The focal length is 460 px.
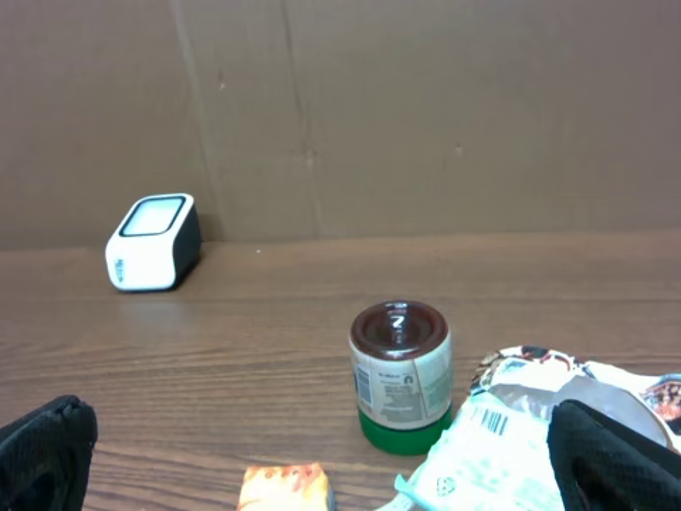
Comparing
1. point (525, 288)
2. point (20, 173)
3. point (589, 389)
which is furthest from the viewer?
point (20, 173)

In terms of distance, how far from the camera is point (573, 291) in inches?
17.98

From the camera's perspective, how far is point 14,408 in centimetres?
39.5

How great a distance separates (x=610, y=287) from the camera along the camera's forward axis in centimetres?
45.7

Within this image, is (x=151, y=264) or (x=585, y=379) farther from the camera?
(x=151, y=264)

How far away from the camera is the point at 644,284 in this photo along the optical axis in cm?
45.2

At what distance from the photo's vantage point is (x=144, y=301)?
54.3cm

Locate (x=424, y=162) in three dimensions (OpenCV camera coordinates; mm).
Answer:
(105, -116, 578)

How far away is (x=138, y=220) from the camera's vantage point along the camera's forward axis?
58.1cm

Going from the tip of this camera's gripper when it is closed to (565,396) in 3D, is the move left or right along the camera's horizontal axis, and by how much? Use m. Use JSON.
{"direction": "right", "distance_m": 0.138}

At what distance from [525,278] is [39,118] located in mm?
700

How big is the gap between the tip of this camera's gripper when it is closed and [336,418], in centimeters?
26.4

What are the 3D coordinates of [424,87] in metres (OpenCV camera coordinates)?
(0.099, -0.197, 0.539)

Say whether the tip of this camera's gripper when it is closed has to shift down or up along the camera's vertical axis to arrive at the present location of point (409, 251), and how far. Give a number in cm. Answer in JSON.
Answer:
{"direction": "up", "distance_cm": 3.9}

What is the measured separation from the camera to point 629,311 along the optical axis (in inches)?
16.47

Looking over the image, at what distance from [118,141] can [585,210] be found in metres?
0.63

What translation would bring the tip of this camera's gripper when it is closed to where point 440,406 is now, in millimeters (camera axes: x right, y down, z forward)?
(66, 63, 202)

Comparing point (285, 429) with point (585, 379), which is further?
point (285, 429)

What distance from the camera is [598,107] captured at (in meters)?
0.51

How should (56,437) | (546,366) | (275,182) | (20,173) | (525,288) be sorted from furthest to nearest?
1. (20,173)
2. (275,182)
3. (525,288)
4. (546,366)
5. (56,437)

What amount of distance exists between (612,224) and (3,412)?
2.210 ft

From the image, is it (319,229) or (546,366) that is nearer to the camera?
(546,366)

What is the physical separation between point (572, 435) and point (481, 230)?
0.54 metres

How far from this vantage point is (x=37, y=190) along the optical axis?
0.72 metres

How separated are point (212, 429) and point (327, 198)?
14.11 inches

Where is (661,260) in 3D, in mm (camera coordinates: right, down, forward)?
(339, 5, 490)

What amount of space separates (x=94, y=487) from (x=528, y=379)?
0.30 m
